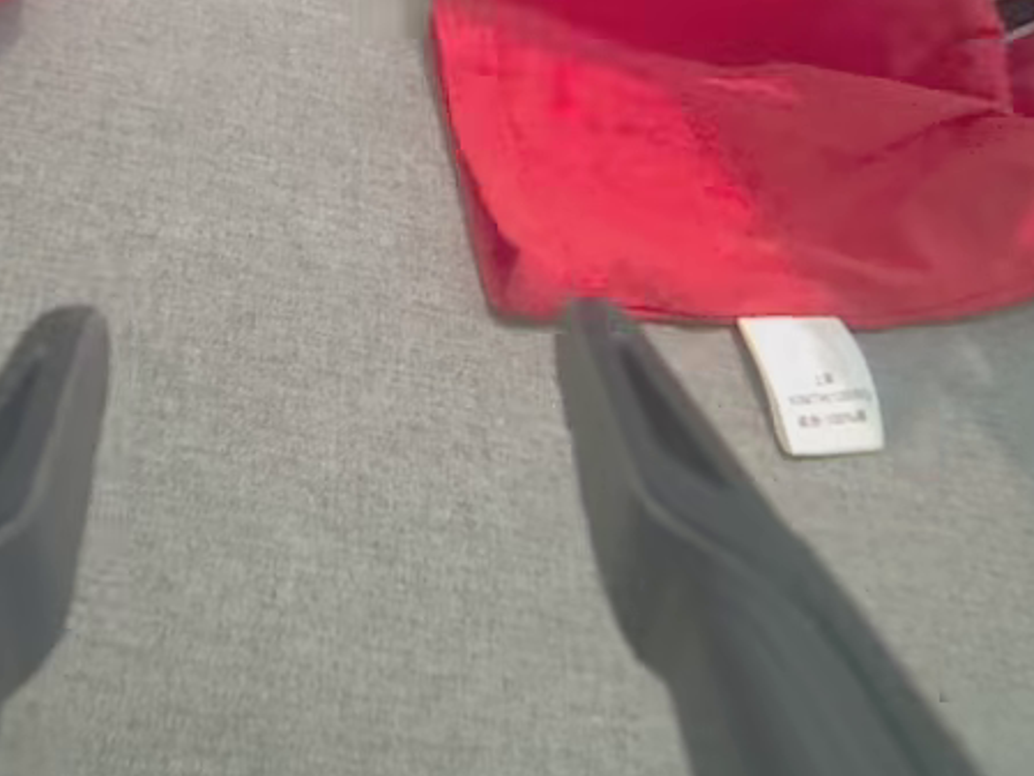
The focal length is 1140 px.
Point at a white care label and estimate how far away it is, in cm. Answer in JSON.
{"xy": [816, 374], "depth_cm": 24.2}
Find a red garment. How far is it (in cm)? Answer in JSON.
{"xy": [765, 139], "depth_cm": 27.4}
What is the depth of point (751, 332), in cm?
24.4
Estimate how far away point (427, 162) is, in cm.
25.2
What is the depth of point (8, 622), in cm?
7.8
